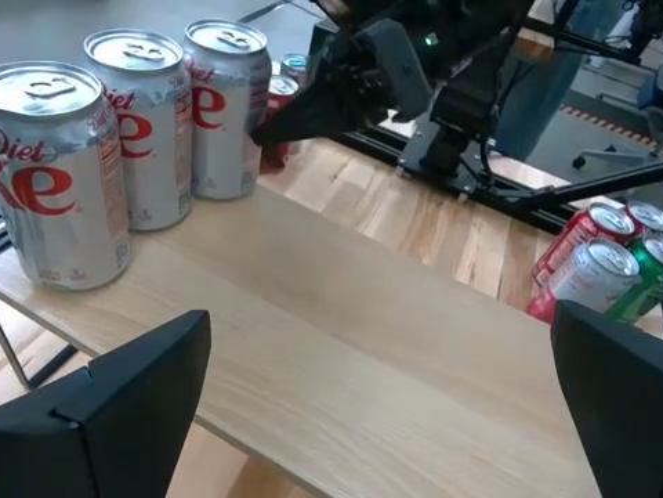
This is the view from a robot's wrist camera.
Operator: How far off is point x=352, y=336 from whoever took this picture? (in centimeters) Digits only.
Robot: 31.2
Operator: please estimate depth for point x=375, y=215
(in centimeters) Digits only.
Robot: 64.3
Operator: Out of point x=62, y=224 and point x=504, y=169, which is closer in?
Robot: point x=62, y=224
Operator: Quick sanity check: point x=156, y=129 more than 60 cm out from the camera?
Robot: no
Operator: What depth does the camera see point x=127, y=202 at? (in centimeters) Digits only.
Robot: 30.0
